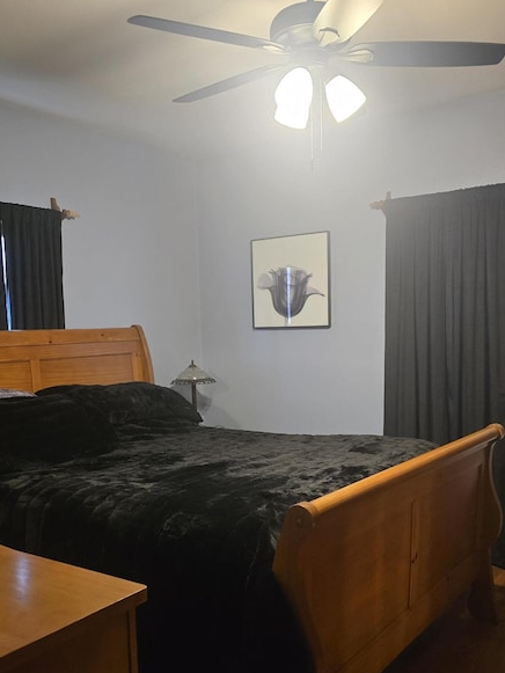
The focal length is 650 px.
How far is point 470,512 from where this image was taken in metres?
2.75

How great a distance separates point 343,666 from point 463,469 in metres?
1.09

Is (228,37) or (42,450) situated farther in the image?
(42,450)

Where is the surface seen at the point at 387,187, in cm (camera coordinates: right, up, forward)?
(83, 91, 406)

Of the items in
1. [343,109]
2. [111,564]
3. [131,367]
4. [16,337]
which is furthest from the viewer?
[131,367]

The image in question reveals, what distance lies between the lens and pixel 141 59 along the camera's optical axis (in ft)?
10.0

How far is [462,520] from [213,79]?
2403 mm

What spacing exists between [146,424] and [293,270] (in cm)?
155

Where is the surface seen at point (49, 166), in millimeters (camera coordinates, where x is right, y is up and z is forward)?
(-1205, 1003, 3898)

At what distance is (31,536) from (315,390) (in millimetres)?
2487

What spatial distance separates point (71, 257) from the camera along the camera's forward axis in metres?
4.01

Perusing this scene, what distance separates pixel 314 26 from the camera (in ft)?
7.04

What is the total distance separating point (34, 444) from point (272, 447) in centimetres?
110

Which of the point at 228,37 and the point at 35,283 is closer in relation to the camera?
the point at 228,37

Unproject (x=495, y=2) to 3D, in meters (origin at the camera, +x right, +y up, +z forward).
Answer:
(0.94, 1.29, 2.62)

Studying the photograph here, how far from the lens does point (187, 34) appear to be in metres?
2.17

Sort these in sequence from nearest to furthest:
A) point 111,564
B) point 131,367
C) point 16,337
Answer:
point 111,564
point 16,337
point 131,367

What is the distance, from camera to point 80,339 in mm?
3895

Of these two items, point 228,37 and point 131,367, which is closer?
point 228,37

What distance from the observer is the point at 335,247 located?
429 cm

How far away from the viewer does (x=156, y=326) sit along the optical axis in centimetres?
462

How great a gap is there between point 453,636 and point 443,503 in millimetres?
680

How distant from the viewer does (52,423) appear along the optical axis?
294cm
